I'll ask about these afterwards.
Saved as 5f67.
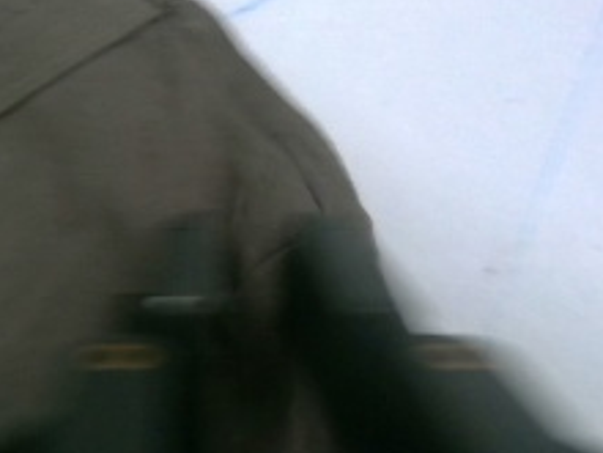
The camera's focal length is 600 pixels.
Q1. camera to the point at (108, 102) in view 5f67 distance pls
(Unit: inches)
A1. 4.5

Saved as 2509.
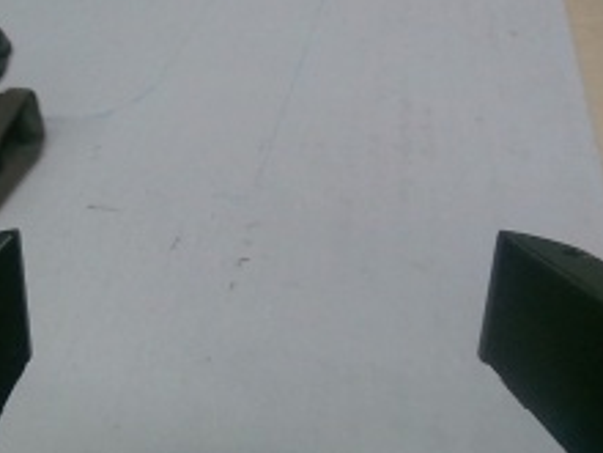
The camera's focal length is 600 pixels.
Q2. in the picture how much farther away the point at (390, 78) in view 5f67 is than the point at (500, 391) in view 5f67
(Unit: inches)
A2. 3.0

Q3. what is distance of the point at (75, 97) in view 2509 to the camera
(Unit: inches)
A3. 11.9

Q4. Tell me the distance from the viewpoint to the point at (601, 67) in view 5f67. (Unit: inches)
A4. 5.9

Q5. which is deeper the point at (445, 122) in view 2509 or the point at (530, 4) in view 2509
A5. point at (530, 4) in view 2509

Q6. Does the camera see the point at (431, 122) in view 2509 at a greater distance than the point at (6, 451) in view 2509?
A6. Yes

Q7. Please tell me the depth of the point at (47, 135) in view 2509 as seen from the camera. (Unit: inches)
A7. 10.9

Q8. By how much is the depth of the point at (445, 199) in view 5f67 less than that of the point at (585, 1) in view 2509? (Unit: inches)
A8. 8.3

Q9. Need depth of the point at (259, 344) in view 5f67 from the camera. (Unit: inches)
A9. 3.7

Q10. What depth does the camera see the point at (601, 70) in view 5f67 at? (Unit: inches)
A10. 5.9

